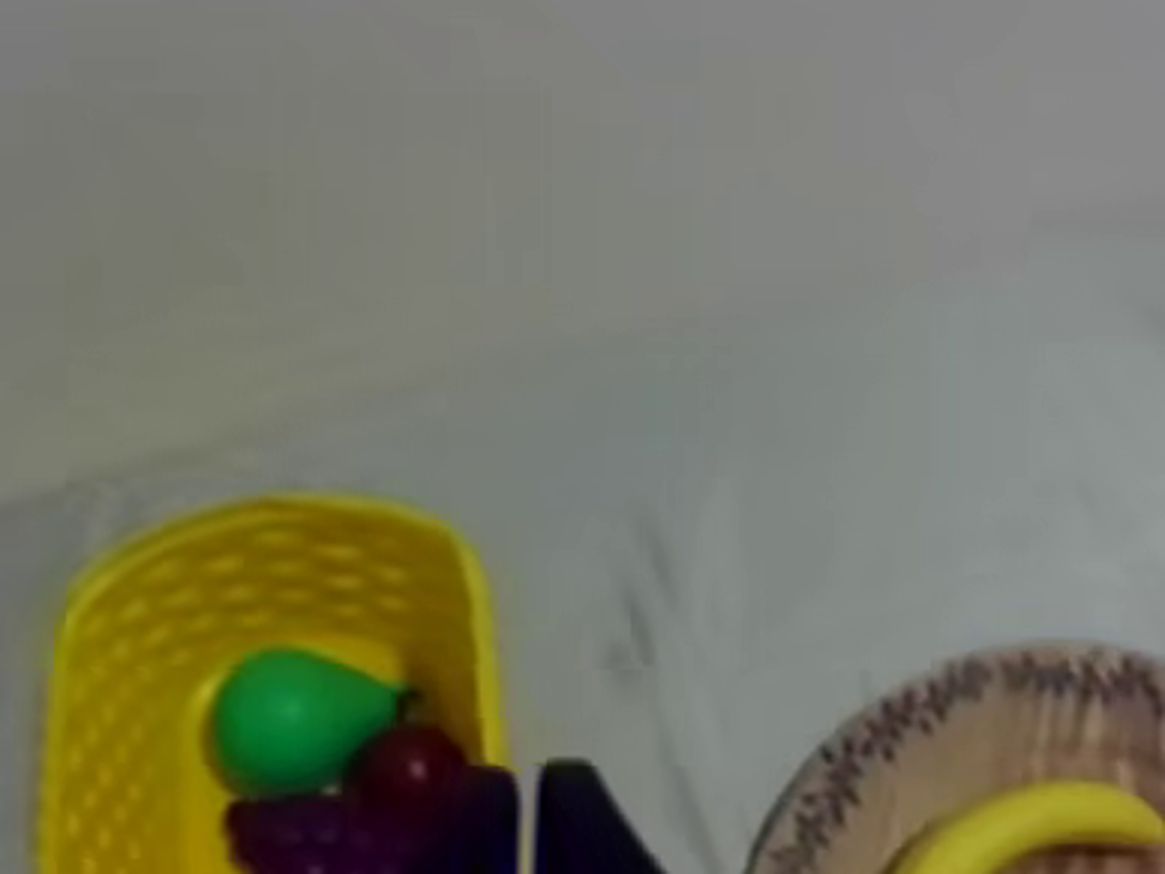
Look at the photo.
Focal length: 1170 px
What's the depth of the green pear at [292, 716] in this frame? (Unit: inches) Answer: approx. 19.8 inches
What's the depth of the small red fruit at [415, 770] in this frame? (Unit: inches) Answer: approx. 19.4 inches
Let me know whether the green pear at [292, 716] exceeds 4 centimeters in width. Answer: yep
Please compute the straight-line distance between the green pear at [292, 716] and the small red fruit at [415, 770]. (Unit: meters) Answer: approx. 0.060 meters
